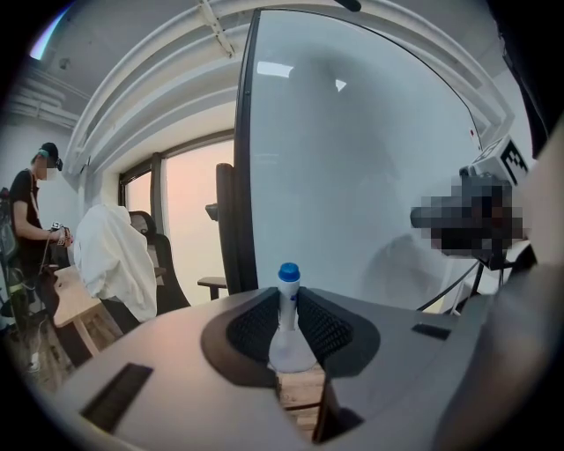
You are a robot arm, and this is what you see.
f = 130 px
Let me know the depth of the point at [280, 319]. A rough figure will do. 99 millimetres
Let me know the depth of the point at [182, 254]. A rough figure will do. 1099 millimetres
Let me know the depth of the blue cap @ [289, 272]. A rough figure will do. 95 millimetres
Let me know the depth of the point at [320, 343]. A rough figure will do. 66 millimetres
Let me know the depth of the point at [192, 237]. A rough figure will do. 1074 millimetres
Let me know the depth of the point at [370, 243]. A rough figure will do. 172 millimetres
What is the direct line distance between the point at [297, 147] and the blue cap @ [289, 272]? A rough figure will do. 144 millimetres
